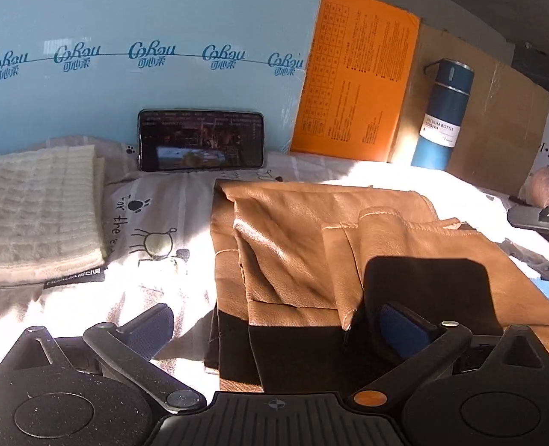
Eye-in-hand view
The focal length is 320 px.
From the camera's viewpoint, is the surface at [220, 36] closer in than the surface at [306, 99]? yes
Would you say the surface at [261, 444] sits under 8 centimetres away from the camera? yes
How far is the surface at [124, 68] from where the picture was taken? roughly 28.5 centimetres
